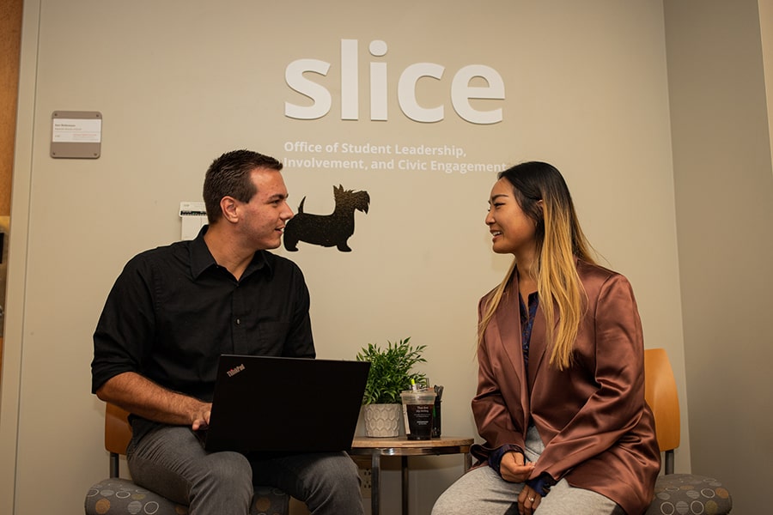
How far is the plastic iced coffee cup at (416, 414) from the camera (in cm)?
269.5
